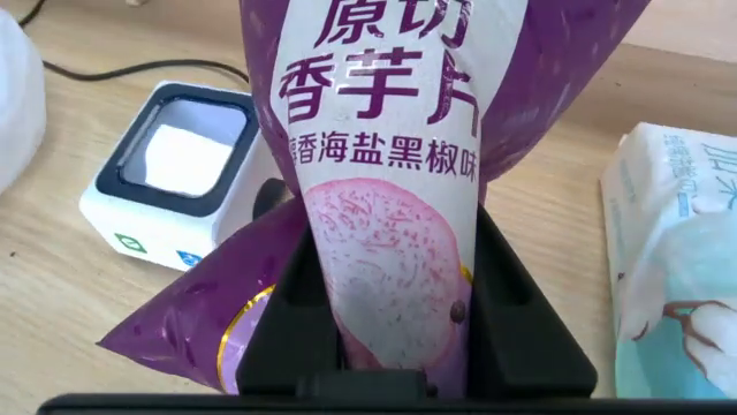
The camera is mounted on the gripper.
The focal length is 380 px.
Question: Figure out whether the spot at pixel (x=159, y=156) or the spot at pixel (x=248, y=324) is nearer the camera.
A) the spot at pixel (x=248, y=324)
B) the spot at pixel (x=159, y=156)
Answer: A)

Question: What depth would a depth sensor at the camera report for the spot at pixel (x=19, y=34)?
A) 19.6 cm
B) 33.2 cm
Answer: B)

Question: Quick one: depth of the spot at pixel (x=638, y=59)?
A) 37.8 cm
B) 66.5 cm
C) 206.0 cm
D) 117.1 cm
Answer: A)

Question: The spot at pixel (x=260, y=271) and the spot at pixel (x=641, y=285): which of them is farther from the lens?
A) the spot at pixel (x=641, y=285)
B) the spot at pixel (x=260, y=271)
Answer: A)

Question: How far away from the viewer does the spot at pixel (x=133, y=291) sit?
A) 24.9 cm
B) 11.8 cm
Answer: A)

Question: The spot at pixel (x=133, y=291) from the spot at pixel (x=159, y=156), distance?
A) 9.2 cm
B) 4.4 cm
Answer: A)

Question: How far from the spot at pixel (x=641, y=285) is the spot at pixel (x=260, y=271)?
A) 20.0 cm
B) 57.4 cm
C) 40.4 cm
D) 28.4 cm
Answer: A)

